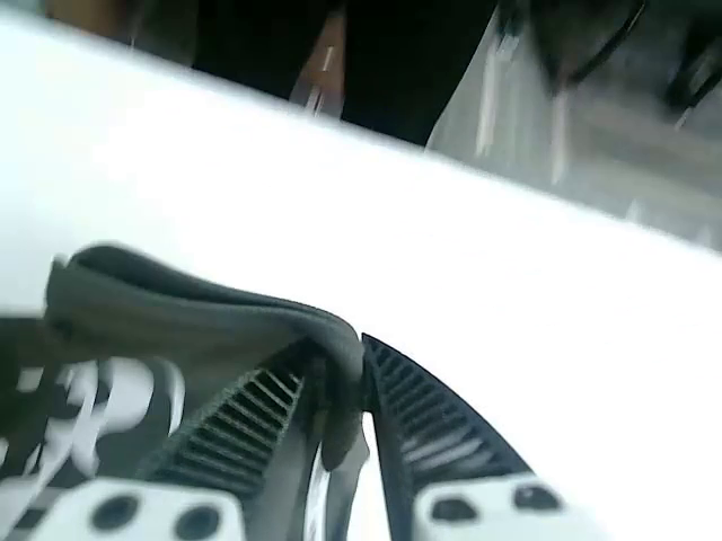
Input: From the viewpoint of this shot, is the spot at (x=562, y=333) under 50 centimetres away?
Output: yep
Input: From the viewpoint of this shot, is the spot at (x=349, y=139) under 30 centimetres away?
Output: nope
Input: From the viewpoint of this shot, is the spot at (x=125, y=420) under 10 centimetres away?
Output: nope
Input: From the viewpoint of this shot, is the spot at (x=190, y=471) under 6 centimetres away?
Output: nope
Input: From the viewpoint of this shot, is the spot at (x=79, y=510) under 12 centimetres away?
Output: yep
